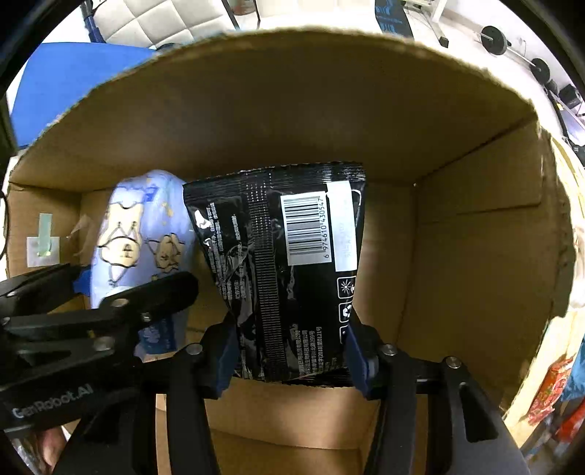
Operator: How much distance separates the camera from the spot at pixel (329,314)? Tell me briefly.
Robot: Looks like 9.2 centimetres.
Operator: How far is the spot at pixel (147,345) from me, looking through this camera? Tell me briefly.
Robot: About 10.9 centimetres.
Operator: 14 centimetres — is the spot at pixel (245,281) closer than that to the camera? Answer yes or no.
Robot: Yes.
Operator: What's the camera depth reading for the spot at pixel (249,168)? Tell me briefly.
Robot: Roughly 14.0 centimetres.
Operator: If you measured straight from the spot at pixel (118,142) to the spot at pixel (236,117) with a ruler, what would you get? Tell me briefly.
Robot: About 7.8 centimetres, straight-line.
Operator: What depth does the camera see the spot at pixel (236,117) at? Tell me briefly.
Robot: Around 8.4 centimetres.
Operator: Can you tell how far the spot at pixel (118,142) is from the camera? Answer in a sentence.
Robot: I'd say 9.2 centimetres.
